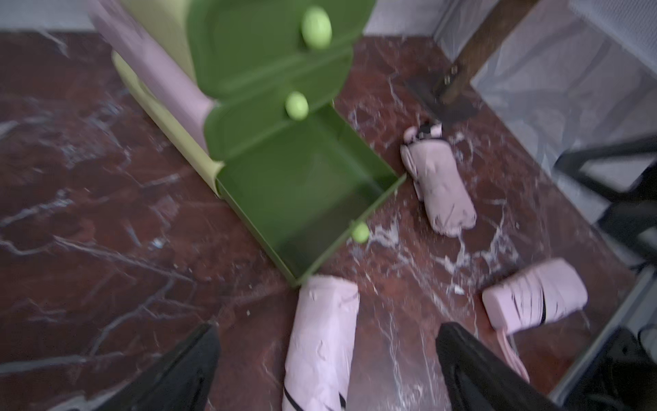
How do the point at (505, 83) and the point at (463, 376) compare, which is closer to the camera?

the point at (463, 376)

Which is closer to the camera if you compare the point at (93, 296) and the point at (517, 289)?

the point at (93, 296)

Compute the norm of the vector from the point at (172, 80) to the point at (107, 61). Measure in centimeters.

28.0 cm

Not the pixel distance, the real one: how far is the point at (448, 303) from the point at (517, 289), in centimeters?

9.6 cm

